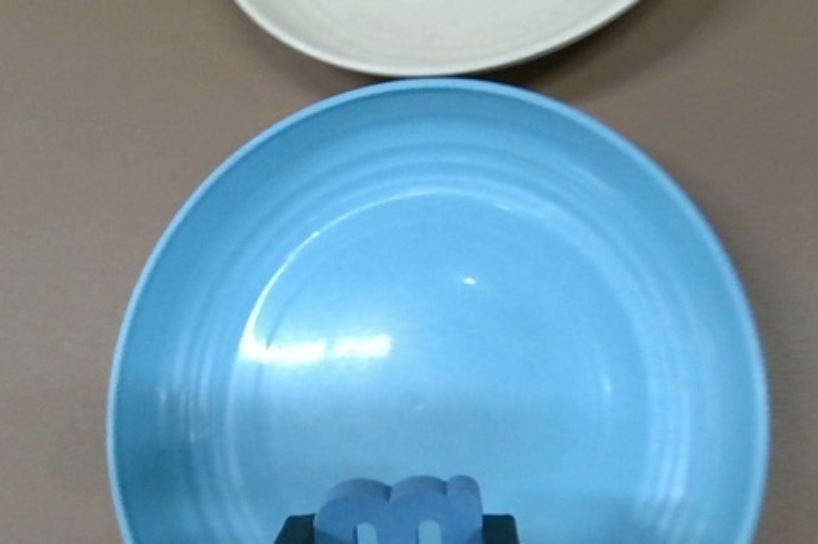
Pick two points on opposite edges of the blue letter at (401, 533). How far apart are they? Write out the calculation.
True size: about 3.4 cm
Edges: (317, 536), (481, 532)
Size in the image = sqrt((481 - 317)^2 + (536 - 532)^2) = 164 px
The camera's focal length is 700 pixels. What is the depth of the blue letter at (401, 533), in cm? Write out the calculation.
Depth = focal length * true size / size in the image = 700 * 3.4 / 164 = 14.5 cm
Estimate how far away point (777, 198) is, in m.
0.208
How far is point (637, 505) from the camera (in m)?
0.200
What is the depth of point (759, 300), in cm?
20.5
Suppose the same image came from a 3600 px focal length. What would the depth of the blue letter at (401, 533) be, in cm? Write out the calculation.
Depth = focal length * true size / size in the image = 3600 * 3.4 / 164 = 74.6 cm
